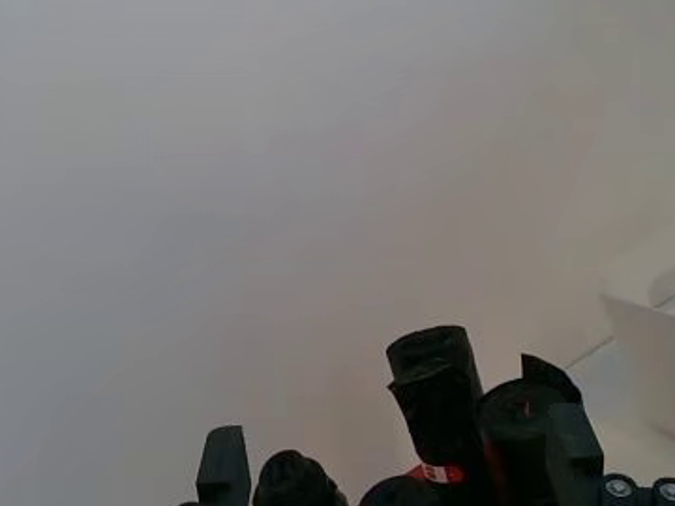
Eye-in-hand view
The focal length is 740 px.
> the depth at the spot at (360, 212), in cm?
Around 52.7 centimetres
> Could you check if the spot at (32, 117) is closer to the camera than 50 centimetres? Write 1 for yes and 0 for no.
1
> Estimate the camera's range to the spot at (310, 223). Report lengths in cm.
Around 51.1 centimetres
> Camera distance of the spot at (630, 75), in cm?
Around 61.7 centimetres
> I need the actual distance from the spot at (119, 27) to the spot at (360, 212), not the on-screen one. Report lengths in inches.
Around 8.0 inches
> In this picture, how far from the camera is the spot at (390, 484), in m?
Around 0.308 metres
